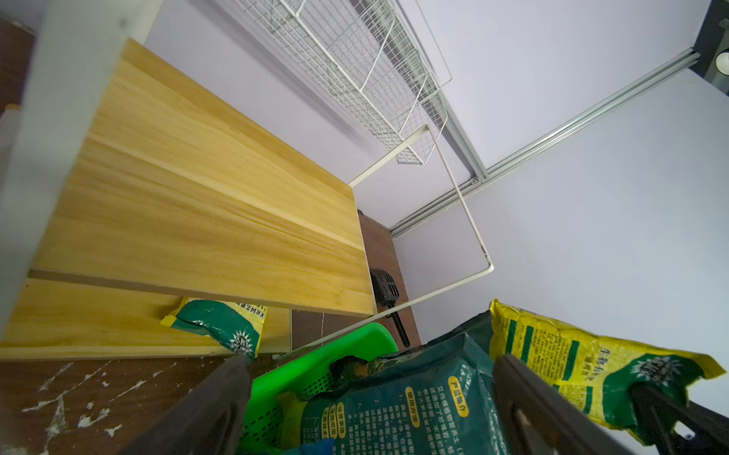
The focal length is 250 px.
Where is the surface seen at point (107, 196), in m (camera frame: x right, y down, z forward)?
(-0.156, -0.015, 0.153)

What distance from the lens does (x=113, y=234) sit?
0.15 m

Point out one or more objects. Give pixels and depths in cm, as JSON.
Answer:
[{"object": "shelf", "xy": [198, 205], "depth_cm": 19.7}, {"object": "yellow-and-green fertilizer bag", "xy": [571, 354], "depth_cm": 20.2}]

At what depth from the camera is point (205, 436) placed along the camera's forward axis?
74 millimetres

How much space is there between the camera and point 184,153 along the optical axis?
20.6 centimetres

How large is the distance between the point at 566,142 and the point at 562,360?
0.80 meters

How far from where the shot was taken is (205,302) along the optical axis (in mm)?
310

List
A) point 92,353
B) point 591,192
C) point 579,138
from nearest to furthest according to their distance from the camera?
point 92,353 → point 591,192 → point 579,138

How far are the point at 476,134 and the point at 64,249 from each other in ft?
2.60

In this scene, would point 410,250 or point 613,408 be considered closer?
point 613,408

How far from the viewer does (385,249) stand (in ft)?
2.97

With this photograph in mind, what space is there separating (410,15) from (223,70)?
0.35m

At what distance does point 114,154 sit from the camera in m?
0.17

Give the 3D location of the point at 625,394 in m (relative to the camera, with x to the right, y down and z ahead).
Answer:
(0.210, 0.130, 0.208)

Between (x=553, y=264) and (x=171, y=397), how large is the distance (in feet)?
2.79

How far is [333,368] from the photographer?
459mm

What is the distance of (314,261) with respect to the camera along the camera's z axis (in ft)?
0.90

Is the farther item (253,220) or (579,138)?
(579,138)
